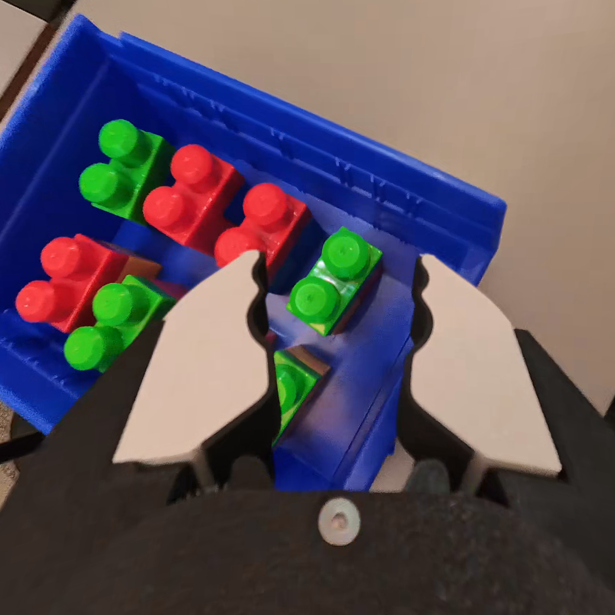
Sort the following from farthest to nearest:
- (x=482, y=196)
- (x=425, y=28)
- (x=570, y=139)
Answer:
(x=425, y=28) → (x=570, y=139) → (x=482, y=196)

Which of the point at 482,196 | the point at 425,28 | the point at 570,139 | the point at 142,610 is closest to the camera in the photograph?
the point at 142,610

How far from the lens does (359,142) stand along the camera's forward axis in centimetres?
17.2

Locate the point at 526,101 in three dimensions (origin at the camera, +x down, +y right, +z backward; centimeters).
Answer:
(-16.0, 17.1, -24.3)

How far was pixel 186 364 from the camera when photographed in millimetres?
83

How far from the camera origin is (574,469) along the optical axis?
0.058 meters

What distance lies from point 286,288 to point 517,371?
21.5 centimetres

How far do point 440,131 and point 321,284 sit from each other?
17.3cm

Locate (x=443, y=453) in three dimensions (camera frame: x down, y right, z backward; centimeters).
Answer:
(2.8, 2.7, -6.8)

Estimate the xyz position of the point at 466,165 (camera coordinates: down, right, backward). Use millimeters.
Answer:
(-111, 125, -252)

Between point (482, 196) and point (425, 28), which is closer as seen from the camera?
point (482, 196)

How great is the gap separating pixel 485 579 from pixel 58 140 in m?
0.314

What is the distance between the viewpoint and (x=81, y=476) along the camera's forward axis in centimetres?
6.4

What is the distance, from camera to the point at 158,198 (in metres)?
0.224

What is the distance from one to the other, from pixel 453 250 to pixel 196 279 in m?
0.205

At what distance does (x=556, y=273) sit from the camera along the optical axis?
0.233m

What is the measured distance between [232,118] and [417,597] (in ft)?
0.830

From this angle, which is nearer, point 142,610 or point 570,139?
point 142,610

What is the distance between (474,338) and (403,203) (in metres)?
0.142

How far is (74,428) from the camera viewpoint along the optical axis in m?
0.071

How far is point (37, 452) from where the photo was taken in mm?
68

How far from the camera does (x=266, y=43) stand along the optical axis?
0.300 meters
